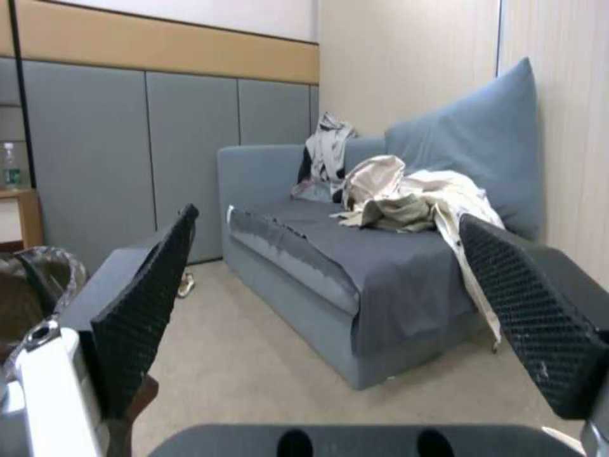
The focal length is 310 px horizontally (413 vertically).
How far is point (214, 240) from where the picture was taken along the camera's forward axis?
1913 mm

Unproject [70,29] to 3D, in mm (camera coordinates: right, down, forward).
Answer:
(-1137, -735, 1489)

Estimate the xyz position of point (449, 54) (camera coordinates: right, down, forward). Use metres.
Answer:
(0.606, -0.553, 1.281)

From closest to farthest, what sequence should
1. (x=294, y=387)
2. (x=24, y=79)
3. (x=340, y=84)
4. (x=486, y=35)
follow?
(x=294, y=387) → (x=486, y=35) → (x=24, y=79) → (x=340, y=84)

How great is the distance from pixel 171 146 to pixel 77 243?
60.7 cm

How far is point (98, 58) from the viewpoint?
154.6 cm

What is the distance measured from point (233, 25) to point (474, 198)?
1.533 metres

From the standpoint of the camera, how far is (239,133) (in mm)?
1901

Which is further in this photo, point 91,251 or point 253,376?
point 91,251

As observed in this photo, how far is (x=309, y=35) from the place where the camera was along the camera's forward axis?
2.050 meters

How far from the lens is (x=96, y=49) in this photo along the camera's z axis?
1541mm

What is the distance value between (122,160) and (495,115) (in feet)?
5.647

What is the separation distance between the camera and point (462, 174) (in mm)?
1090

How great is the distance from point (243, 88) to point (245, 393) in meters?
1.445

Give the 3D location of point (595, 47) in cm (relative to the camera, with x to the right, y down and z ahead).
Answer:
(85.0, -40.3, 89.4)

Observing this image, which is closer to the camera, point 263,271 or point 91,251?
point 263,271

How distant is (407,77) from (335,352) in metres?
1.080

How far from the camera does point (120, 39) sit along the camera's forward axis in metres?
1.579

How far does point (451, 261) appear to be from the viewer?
0.872 meters

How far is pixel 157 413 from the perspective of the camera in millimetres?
781

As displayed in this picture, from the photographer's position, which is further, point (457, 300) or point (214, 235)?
point (214, 235)

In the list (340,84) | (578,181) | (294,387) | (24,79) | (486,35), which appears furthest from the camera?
(340,84)

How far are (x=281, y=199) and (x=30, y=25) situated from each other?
1330 millimetres
